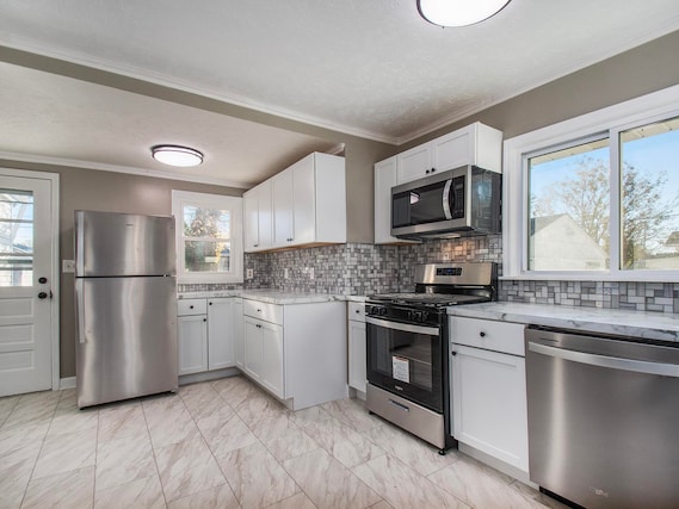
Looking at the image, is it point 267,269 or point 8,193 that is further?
point 267,269

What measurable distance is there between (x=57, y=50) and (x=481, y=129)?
252 centimetres

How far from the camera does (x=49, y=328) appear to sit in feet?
11.2

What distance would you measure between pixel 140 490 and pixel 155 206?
112 inches

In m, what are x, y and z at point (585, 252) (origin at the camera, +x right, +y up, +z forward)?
(1.50, 0.01, 2.16)

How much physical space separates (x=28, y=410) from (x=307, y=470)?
2.52 metres

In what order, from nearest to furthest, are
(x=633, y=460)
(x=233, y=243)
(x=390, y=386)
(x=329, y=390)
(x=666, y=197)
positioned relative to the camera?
(x=633, y=460)
(x=666, y=197)
(x=390, y=386)
(x=329, y=390)
(x=233, y=243)

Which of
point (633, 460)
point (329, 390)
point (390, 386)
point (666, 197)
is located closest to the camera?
point (633, 460)

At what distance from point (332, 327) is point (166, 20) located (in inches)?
89.1

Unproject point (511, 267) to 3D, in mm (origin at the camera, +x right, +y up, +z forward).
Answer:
(1168, -89, 2402)

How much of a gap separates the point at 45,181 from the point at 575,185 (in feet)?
14.7

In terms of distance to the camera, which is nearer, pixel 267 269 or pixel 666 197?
pixel 666 197

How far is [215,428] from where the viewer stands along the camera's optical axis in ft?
8.26

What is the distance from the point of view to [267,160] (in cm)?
351

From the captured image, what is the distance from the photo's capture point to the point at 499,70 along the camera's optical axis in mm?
2205

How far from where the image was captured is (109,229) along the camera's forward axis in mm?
2992

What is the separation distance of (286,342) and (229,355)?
129 centimetres

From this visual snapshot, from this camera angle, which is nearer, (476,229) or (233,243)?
(476,229)

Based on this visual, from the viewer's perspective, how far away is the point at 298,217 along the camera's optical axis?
3176 millimetres

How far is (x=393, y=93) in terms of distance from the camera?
98.1 inches

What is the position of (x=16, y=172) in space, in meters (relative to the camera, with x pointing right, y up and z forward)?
(-2.99, 0.76, 3.33)

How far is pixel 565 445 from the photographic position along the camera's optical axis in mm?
1575

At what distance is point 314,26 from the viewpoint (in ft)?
5.91
